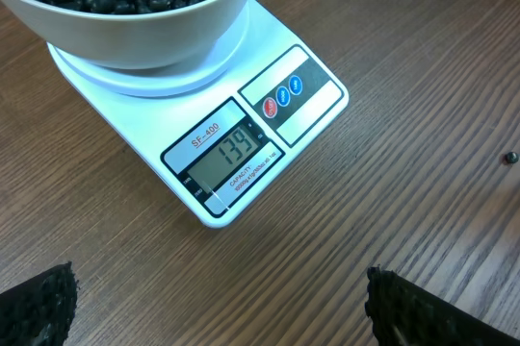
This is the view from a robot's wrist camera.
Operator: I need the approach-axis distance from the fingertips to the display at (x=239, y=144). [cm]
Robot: 12.9 cm.
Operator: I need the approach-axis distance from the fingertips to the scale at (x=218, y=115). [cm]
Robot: 13.9 cm.
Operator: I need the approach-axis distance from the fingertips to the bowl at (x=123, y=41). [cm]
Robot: 8.7 cm.
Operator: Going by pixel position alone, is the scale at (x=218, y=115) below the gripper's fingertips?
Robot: No.
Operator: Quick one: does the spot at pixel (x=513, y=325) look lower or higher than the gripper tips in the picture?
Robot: Lower.
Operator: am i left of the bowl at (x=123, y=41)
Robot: No.
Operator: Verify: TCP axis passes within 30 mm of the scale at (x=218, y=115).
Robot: Yes.
